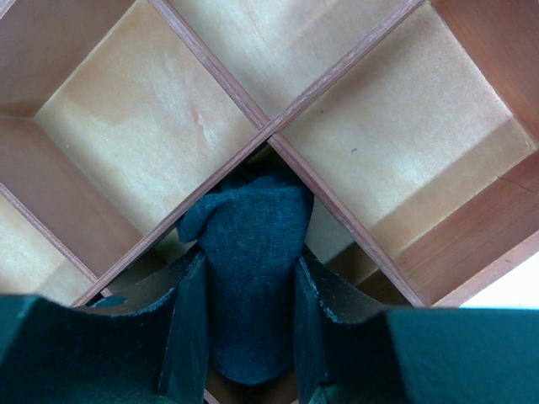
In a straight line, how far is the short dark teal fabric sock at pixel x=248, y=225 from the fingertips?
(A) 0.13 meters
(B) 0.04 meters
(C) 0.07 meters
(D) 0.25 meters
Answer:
B
